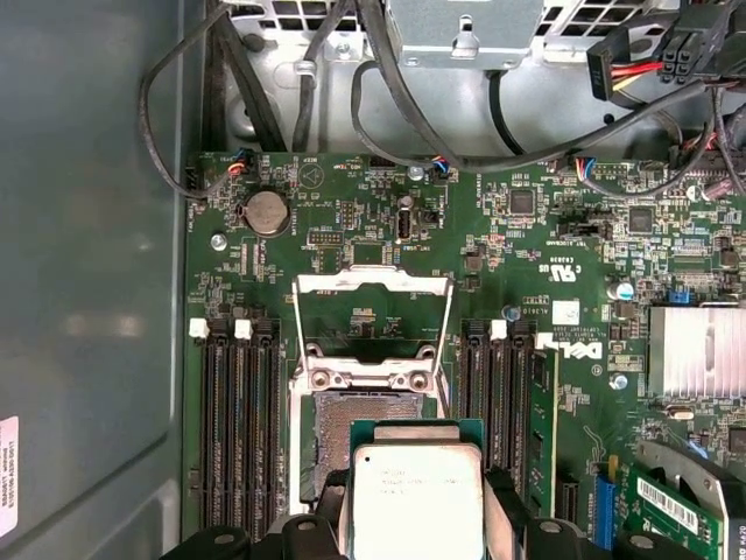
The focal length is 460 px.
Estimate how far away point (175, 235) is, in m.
0.21
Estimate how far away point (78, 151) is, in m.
0.14
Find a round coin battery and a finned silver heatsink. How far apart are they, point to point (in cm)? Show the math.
Round coin battery: pixel (267, 211), depth ~ 21.6 cm
Finned silver heatsink: pixel (696, 349), depth ~ 21.1 cm
Difference in the image plane ~ 20.8 cm
Depth difference = 21.6 - 21.1 = 0.5 cm
Distance = sqrt(difference in the image plane**2 + depth difference**2) = sqrt(20.8**2 + 0.5**2) = 20.8 cm
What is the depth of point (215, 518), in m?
0.22
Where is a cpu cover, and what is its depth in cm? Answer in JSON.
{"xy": [371, 306], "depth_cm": 22.2}
